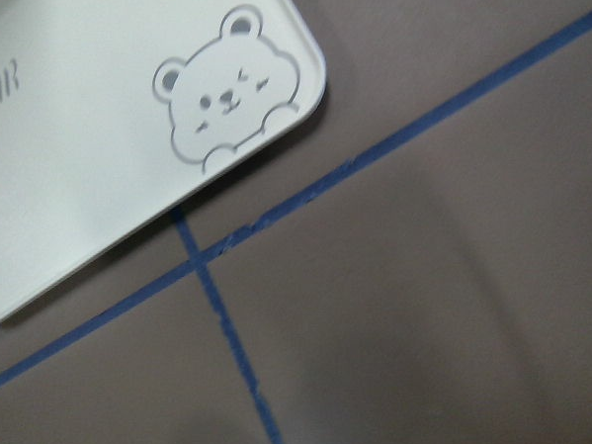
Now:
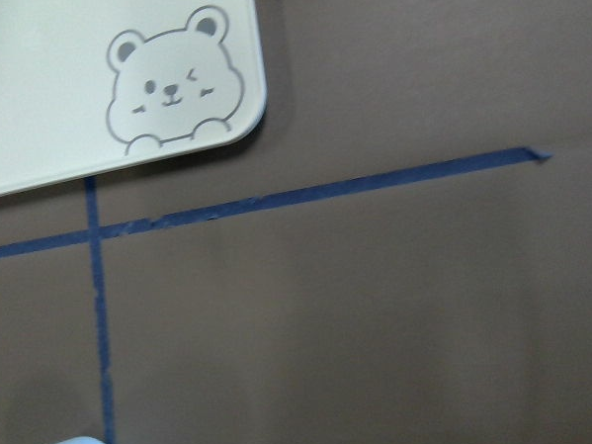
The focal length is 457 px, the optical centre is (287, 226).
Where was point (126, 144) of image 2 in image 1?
[201, 163]
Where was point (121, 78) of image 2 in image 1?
[174, 106]
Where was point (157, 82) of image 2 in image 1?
[211, 95]
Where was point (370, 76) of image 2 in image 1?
[417, 6]
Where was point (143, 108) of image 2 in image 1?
[205, 124]
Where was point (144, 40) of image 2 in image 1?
[184, 63]
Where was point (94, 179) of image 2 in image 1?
[180, 209]
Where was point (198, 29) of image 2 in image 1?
[233, 32]
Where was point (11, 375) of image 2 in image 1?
[160, 432]
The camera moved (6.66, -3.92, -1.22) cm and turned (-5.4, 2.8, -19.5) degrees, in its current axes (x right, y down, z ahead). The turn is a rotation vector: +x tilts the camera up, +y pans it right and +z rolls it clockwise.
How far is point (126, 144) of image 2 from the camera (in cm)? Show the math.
Same point in image 1: (201, 163)
Lens distortion: small
Corrected for the turn = (201, 163) rotated by (5.4, -2.8, 19.5) degrees = (210, 88)
Parallax in x = 210 − 126 = 84 px
Pixels from centre = 210 − 287 = -77 px
Depth = (focal length × move right − pixels from centre × move ahead) / parallax = (457 × 6.66 − (-77) × (-1.22)) / 84 = (3043.62 − 93.94) / 84 = 2949.68 / 84 = 35.1 cm
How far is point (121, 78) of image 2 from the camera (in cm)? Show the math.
Same point in image 1: (174, 106)
Lens distortion: small
Corrected for the turn = (174, 106) rotated by (5.4, -2.8, 19.5) degrees = (203, 21)
Parallax in x = 203 − 121 = 82 px
Pixels from centre = 203 − 287 = -84 px
Depth = (focal length × move right − pixels from centre × move ahead) / parallax = (457 × 6.66 − (-84) × (-1.22)) / 82 = (3043.62 − 102.48) / 82 = 2941.14 / 82 = 35.9 cm
